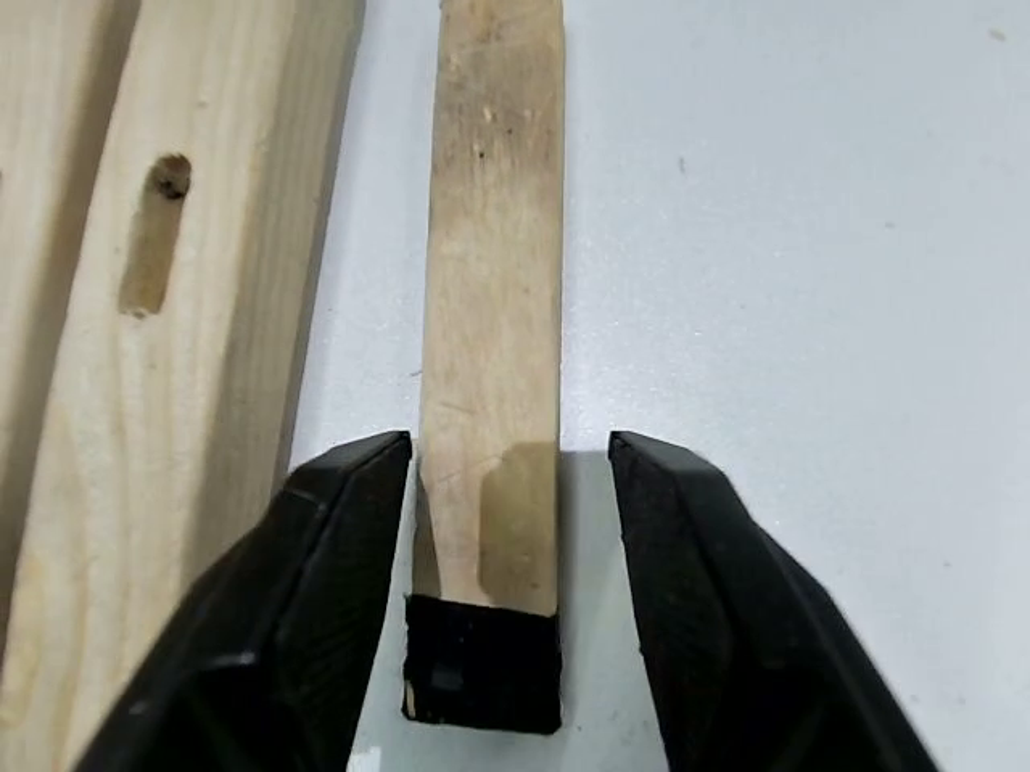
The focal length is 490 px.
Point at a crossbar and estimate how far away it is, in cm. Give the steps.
Location: (491, 324)
Edge pixels: (422, 366), (559, 367)
Apparent size = √((559 - 422)² + (367 - 366)²) = 137 px
Real size ≈ 2.7 cm
Depth = focal length · real size / apparent size = 490 · 2.7 / 137 = 9.7 cm
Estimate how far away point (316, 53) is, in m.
0.108
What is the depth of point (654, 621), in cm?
7.8
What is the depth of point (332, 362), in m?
0.115
